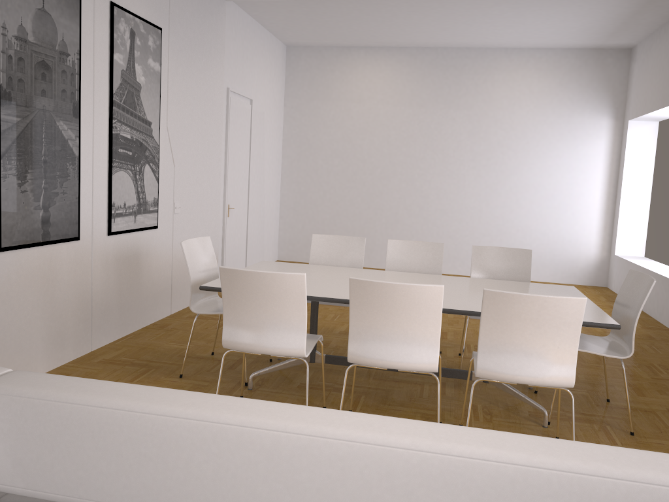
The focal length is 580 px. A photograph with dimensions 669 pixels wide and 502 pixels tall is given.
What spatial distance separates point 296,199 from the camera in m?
9.57

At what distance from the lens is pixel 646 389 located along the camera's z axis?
424 centimetres

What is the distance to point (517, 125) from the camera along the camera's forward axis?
878 centimetres

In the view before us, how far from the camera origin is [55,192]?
12.8ft

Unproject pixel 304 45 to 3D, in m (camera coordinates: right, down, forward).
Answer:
(-0.49, -3.09, 9.26)

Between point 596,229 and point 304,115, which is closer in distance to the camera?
point 596,229

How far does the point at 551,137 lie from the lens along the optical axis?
8702 mm

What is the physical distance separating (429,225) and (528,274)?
14.9 feet

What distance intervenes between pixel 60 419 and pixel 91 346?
10.8ft

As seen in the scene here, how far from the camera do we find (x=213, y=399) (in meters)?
1.44

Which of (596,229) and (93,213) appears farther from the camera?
(596,229)

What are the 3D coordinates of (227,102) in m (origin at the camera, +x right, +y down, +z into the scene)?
(-1.32, -1.68, 7.12)

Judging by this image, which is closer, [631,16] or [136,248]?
[136,248]

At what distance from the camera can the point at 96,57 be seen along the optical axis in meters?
4.25

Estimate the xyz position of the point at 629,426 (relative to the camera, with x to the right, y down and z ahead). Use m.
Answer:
(1.81, 1.15, 3.55)

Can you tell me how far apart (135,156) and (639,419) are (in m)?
4.20

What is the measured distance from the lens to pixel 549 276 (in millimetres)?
8891

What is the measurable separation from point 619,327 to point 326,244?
254cm

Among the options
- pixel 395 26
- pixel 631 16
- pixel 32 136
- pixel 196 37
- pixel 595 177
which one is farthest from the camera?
pixel 595 177

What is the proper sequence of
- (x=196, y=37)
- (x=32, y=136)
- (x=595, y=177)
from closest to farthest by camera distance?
(x=32, y=136) < (x=196, y=37) < (x=595, y=177)

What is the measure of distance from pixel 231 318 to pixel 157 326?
93.6 inches

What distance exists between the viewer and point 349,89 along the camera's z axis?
923cm

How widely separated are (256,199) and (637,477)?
757 cm
